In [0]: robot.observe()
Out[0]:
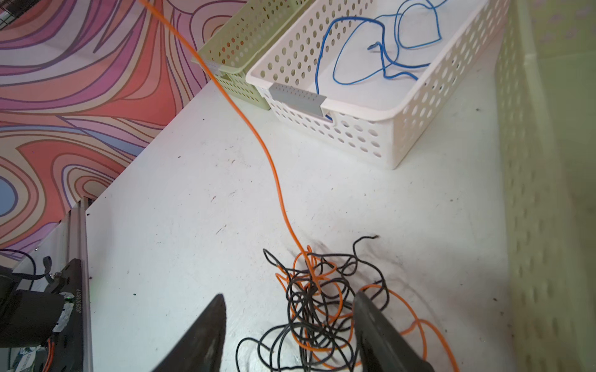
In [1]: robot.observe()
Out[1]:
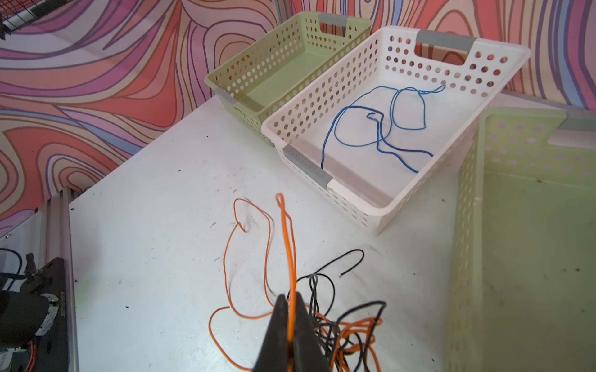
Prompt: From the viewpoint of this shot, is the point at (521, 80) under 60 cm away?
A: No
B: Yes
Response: B: Yes

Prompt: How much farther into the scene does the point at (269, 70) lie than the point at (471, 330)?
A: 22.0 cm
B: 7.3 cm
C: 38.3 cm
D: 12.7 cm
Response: C: 38.3 cm

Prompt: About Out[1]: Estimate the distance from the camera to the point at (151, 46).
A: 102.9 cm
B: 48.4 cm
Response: B: 48.4 cm

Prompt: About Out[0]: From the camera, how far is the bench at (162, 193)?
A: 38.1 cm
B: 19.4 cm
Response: A: 38.1 cm

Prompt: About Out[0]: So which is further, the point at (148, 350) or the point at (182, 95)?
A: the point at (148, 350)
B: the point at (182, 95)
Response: B: the point at (182, 95)

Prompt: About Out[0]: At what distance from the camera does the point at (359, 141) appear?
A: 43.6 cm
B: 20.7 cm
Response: B: 20.7 cm

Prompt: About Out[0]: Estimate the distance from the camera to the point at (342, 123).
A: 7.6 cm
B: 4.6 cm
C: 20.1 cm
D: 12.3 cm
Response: C: 20.1 cm

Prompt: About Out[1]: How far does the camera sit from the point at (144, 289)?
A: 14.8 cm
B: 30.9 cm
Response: B: 30.9 cm

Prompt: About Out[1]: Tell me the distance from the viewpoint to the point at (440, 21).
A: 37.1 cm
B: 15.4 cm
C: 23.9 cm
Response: A: 37.1 cm

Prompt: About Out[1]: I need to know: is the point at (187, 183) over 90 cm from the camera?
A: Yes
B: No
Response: B: No

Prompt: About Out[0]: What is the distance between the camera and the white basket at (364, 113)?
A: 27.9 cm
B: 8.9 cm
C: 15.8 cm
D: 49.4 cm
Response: C: 15.8 cm

